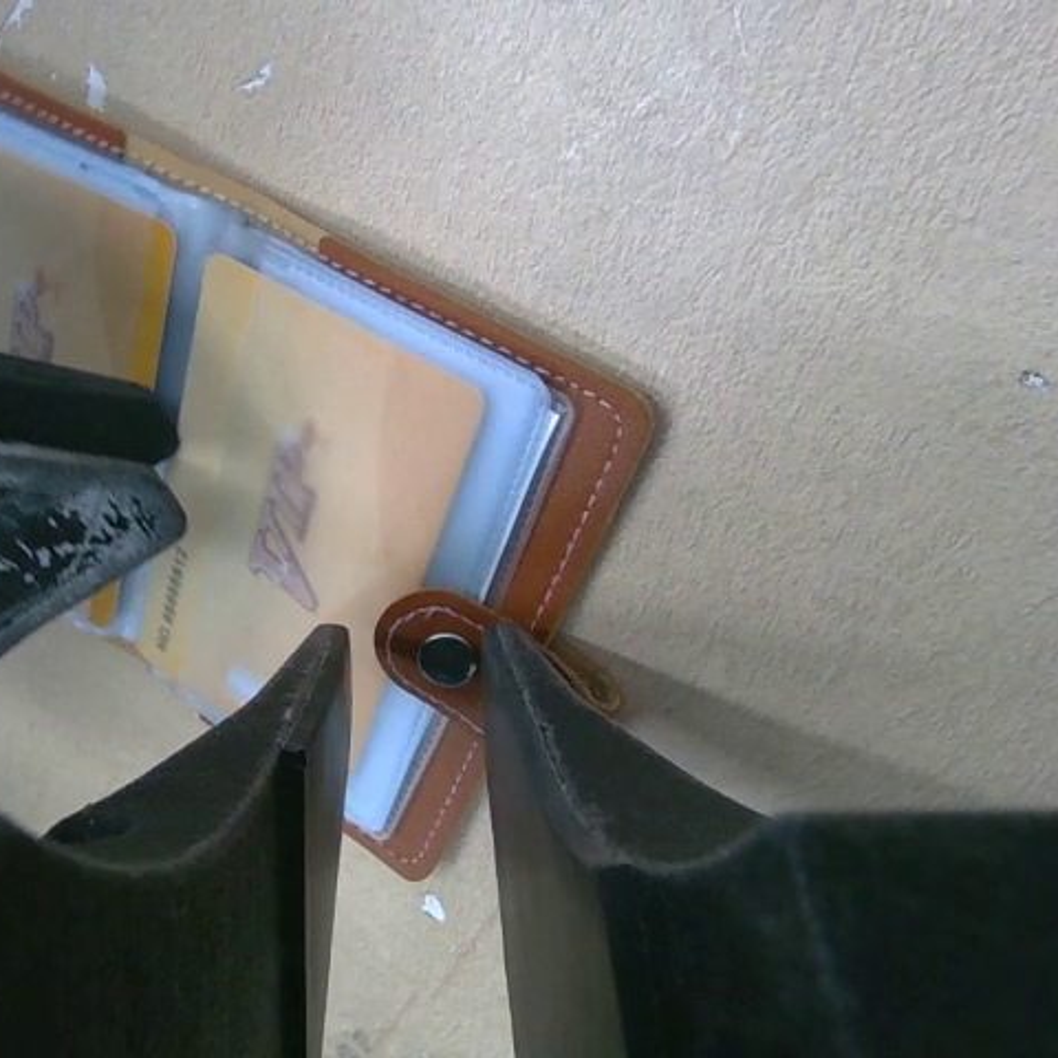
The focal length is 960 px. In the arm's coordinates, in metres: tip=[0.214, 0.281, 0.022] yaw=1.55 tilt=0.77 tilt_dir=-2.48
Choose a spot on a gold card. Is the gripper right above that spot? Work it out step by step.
Gold card: pixel (327, 424)
Where the gripper would land: (437, 628)
Error right in the picture ≈ -0.022 m
Error up in the picture ≈ 0.031 m
Picture right, in the arm's axes = (cos(yaw), sin(yaw)) = (cos(1.55), sin(1.55)) = (0.021, 1.000)
Picture up, in the arm's axes = (-sin(yaw), cos(yaw)) = (-1.000, 0.021)
Move = error right × picture right + error up × picture up = -0.022 × (0.021, 1.000) + 0.031 × (-1.000, 0.021) = (-0.031, -0.021) m
Target = tip + move = (0.214, 0.281) + (-0.031, -0.021) = (0.183, 0.260) m
Distance to move = √((-0.031)² + (-0.021)²) = 0.037 m
Lined up (within 0.02 m)? 0.037 ≥ 0.02, so no
